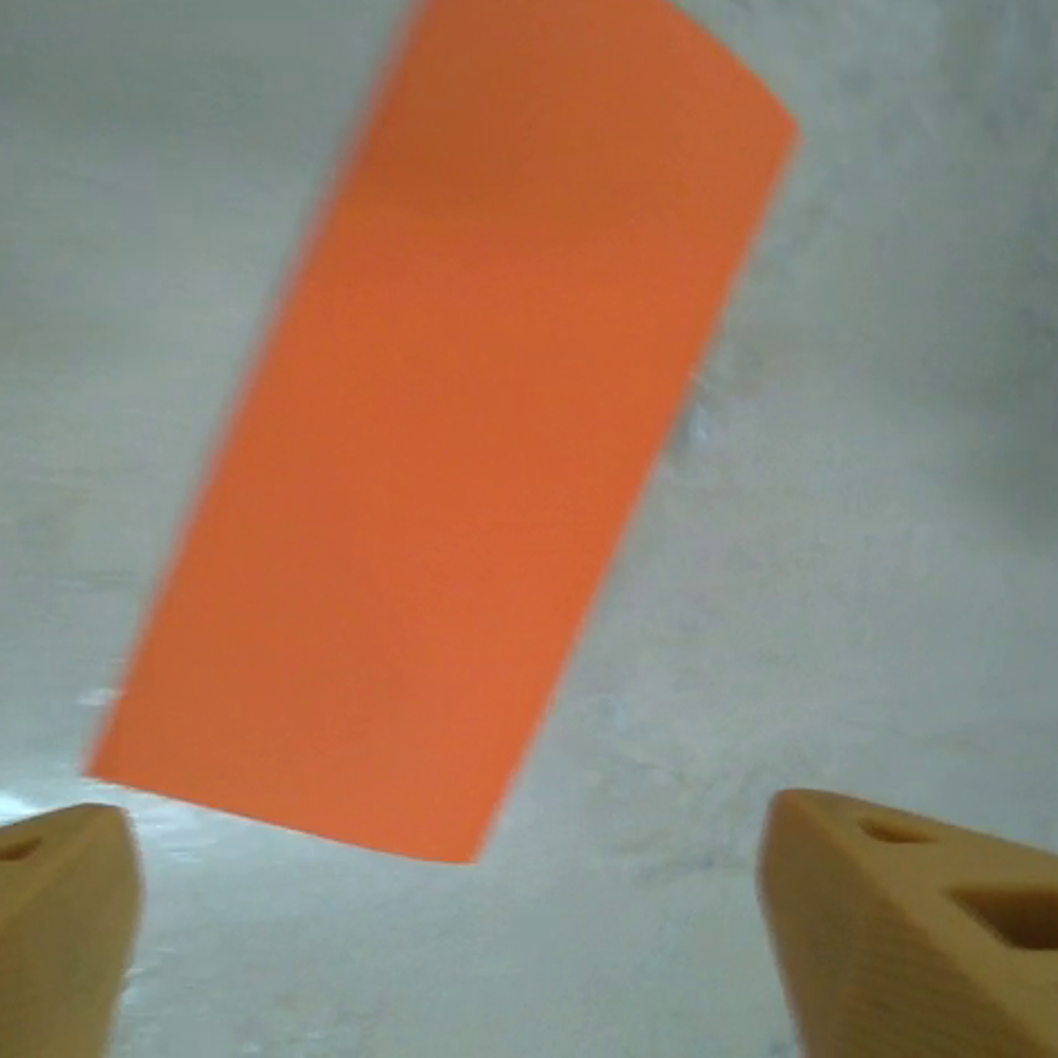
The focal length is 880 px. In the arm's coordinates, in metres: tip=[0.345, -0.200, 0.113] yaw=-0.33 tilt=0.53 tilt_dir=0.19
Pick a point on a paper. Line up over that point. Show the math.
Paper: pixel (444, 432)
Spot straight below the gripper: (225, 598)
Offset right in the image ~ 0.049 m
Offset up in the image ~ 0.032 m
Image right, in the arm's axes = (cos(yaw), sin(yaw)) = (cos(-0.33), sin(-0.33)) = (0.946, -0.324)
Image up, in the arm's axes = (-sin(yaw), cos(yaw)) = (0.324, 0.946)
Move = offset right * image right + offset up * image up = 0.049 * (0.946, -0.324) + 0.032 * (0.324, 0.946) = (0.057, 0.014) m
New position = tip + move = (0.345, -0.200) + (0.057, 0.014) = (0.402, -0.186) m
Distance to move = sqrt(0.057**2 + 0.014**2) = 0.059 m
Lined up before moving (within 0.02 m)? 0.059 >= 0.02, so no
